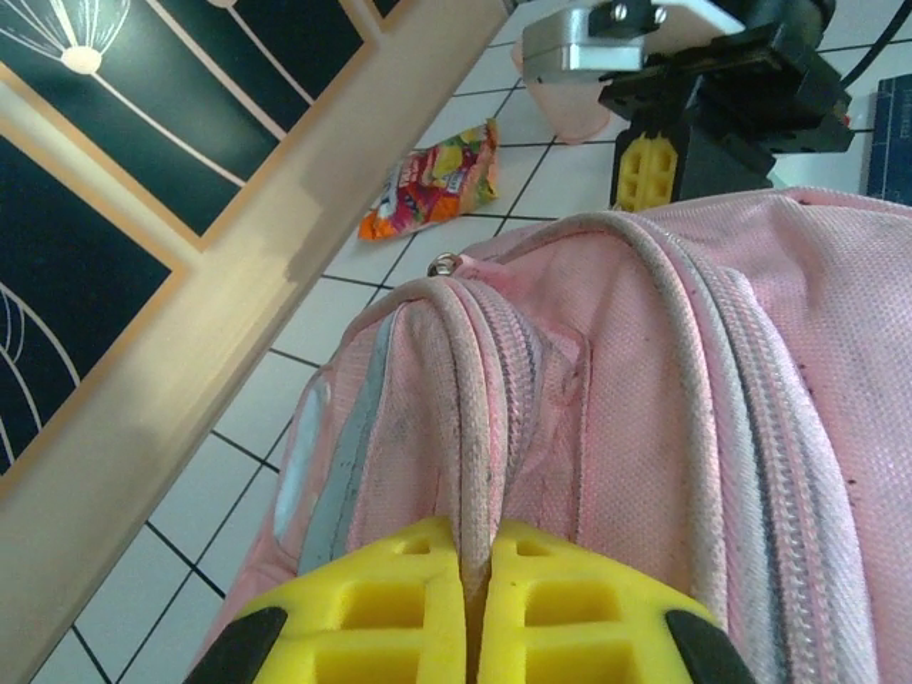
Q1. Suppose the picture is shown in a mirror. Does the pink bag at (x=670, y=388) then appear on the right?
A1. No

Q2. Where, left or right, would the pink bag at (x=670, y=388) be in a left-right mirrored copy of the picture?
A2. Left

